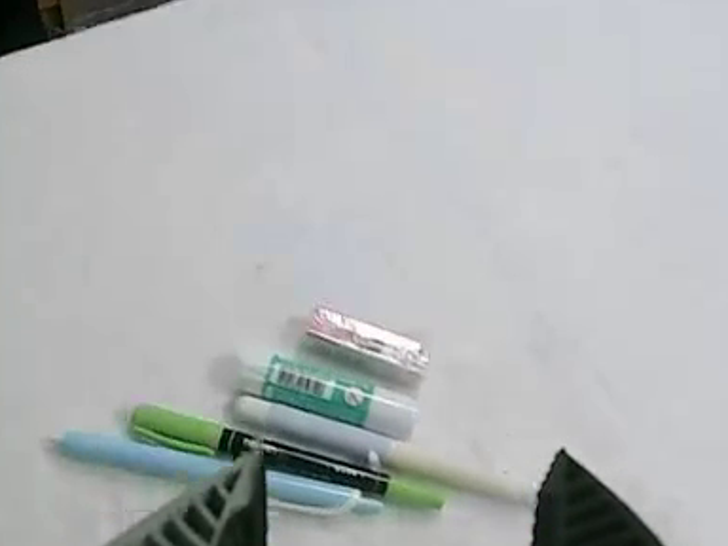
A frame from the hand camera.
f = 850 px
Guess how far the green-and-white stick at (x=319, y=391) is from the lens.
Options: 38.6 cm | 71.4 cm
38.6 cm

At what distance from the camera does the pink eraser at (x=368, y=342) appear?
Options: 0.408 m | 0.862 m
0.408 m

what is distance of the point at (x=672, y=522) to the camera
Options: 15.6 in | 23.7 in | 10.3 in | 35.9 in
15.6 in

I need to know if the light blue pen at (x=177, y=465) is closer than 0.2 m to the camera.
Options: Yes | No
No

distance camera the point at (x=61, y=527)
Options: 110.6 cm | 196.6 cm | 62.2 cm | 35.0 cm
35.0 cm

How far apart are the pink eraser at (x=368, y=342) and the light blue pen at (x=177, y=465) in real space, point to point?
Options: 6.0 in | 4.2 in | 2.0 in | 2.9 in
4.2 in

